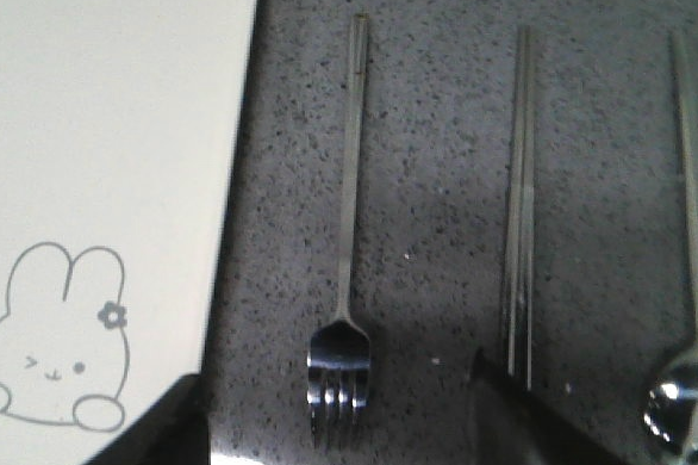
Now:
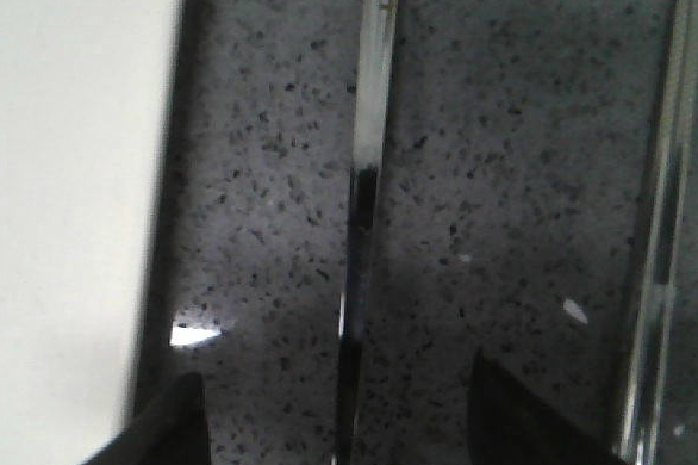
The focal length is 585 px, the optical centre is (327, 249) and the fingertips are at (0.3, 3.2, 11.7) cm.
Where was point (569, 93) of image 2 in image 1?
[465, 87]
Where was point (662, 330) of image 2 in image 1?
[527, 205]
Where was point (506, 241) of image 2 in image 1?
[436, 168]
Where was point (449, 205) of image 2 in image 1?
[402, 149]
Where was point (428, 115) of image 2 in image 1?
[387, 99]
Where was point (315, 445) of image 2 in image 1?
[326, 292]
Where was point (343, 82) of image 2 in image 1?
[339, 83]
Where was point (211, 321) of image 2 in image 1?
[263, 217]
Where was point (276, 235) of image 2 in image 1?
[302, 167]
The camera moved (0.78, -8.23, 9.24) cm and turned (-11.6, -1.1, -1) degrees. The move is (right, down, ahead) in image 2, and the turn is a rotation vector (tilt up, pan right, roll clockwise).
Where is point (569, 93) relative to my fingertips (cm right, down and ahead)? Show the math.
Match in image 1: (465, 87)
Lens distortion: small
Corrected for the turn = (465, 87) rotated by (11.6, 1.1, 1) degrees = (493, -48)
Parallax in y = -48 - 93 = -141 px
Pixels from centre = -48 - 249 = -297 px
Depth = (focal length * move down - pixels from centre * move ahead) / parallax = (585 * (-8.23) - (-297) * 9.24) / (-141) = (-4814.55 - (-2744.28)) / (-141) = -2070.27 / (-141) = 14.7 cm
Right of the camera = (x - centre x) * depth / focal length = (569 - 327) * 14.7 / 585 = 6.1 cm
Down from the camera = (y - centre y) * depth / focal length = (93 - 249) * 14.7 / 585 = -3.9 cm
From the fingertips = (right, down, depth) - fingertips = (6.1, -3.9, 14.7) - (0.3, 3.2, 11.7) = (5.8, -7.1, 3.0) cm
Between the fingers? no
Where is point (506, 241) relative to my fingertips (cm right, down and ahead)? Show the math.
Match in image 1: (436, 168)
Lens distortion: small
Corrected for the turn = (436, 168) rotated by (11.6, 1.1, 1) degrees = (456, 44)
Parallax in y = 44 - 241 = -197 px
Pixels from centre = 44 - 249 = -205 px
Depth = (focal length * move down - pixels from centre * move ahead) / parallax = (585 * (-8.23) - (-205) * 9.24) / (-197) = (-4814.55 - (-1894.2)) / (-197) = -2920.35 / (-197) = 14.8 cm
Right of the camera = (x - centre x) * depth / focal length = (506 - 327) * 14.8 / 585 = 4.5 cm
Down from the camera = (y - centre y) * depth / focal length = (241 - 249) * 14.8 / 585 = -0.2 cm
From the fingertips = (right, down, depth) - fingertips = (4.5, -0.2, 14.8) - (0.3, 3.2, 11.7) = (4.2, -3.4, 3.1) cm
Between the fingers? no
